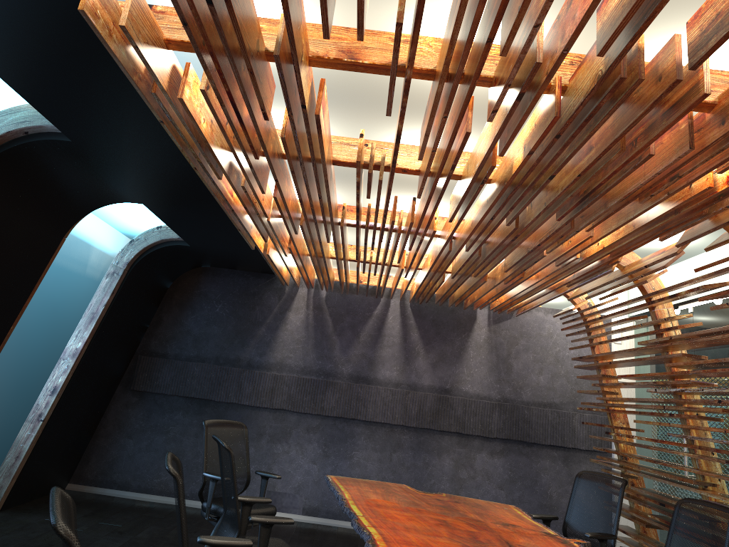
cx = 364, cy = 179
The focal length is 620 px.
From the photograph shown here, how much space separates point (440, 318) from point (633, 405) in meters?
3.29

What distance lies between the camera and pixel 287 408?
8337mm

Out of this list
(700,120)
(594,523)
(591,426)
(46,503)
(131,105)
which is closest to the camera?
(700,120)

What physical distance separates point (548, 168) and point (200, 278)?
6.60 m

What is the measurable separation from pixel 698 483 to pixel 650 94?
3.89 meters

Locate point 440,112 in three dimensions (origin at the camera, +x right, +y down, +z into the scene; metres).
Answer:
(0.38, -0.34, 3.13)

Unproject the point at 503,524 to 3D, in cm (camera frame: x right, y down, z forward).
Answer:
(107, 265, 480)

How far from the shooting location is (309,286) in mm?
8815

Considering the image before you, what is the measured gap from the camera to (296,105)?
3273 mm

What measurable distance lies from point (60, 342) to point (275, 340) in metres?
2.87

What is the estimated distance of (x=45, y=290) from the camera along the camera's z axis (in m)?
7.87

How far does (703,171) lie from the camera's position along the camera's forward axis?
3.21 metres

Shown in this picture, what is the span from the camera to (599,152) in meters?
3.18

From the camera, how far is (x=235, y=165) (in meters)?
4.46

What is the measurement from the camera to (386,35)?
2970 mm

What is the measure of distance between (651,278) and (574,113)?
301 centimetres

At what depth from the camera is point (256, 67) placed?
2.81 meters

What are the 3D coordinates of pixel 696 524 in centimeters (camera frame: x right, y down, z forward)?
(223, 232, 420)

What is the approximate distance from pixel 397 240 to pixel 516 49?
3181 mm

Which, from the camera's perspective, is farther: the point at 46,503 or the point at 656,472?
the point at 46,503

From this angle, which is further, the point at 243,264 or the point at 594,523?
the point at 243,264

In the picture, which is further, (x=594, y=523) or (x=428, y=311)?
(x=428, y=311)

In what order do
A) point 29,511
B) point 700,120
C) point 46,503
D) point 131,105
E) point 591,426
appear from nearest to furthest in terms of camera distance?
point 700,120 → point 131,105 → point 29,511 → point 46,503 → point 591,426
